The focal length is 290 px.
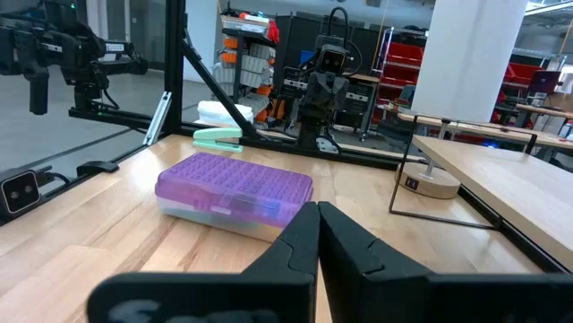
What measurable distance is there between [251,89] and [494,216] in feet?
8.686

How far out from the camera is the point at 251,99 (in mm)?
2929

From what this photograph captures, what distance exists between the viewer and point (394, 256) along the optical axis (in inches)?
2.57

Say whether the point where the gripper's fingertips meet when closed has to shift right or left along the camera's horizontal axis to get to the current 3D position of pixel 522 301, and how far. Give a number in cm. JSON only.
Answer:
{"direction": "right", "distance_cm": 1.9}

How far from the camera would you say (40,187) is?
391mm

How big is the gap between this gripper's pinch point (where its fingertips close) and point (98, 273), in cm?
29.4

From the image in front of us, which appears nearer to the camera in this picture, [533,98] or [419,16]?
[533,98]

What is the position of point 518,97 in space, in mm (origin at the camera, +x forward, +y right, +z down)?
(3993, 3219, -921)

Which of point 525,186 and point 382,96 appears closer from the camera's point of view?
point 525,186

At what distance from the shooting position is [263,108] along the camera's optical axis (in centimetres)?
311.0

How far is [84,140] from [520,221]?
3.277m

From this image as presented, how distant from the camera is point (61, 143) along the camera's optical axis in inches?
101.96

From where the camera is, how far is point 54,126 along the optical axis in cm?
291.0

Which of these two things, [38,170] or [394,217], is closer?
[38,170]

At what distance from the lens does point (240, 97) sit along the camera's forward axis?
281.1cm

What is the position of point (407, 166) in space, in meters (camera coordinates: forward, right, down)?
(0.687, 0.286, 0.006)

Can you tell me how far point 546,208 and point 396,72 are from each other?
432.2 centimetres

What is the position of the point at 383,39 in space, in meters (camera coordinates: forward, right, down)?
(4.227, 1.411, -1.809)

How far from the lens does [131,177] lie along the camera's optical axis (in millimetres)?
500

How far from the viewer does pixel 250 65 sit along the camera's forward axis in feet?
8.664

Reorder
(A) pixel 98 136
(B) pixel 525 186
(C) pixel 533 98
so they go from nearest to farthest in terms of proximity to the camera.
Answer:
(B) pixel 525 186 < (A) pixel 98 136 < (C) pixel 533 98

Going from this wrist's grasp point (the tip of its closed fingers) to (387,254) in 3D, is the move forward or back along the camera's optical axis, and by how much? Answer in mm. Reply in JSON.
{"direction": "back", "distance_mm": 43}

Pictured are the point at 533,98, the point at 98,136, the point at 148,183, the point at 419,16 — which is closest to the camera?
the point at 148,183

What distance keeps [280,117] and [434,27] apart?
321.1 cm

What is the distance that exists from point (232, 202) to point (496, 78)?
53.5 centimetres

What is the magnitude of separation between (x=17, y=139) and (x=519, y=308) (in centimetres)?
343.7

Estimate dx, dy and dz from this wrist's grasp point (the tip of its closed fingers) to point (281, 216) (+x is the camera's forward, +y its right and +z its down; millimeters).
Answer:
(256, -18, 48)
